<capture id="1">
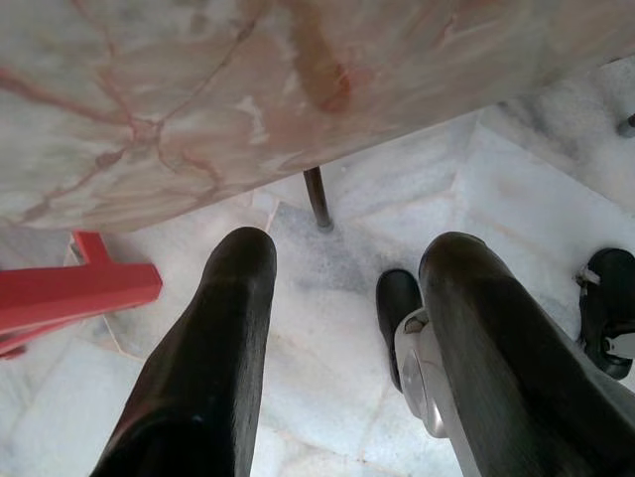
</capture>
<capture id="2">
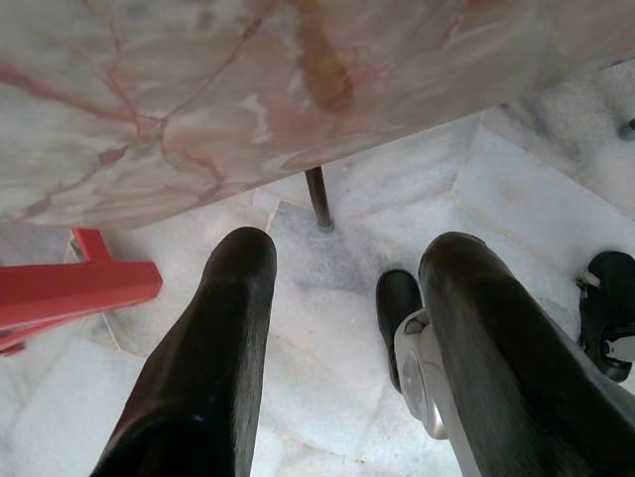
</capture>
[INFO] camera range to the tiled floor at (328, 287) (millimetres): 660
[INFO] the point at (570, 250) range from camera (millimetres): 623
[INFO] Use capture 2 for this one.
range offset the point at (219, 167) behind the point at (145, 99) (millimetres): 117
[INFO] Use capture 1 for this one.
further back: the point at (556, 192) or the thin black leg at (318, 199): point at (556, 192)
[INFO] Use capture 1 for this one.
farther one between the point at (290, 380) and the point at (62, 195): point at (290, 380)
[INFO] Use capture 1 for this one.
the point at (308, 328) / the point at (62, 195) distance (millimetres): 479
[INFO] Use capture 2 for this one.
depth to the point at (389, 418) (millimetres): 650
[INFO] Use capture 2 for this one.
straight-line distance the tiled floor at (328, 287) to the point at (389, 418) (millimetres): 234
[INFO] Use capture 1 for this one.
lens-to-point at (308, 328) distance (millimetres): 665
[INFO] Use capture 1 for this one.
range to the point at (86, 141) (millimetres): 181
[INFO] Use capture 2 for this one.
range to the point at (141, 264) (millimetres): 658
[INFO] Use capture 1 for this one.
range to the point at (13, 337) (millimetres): 594
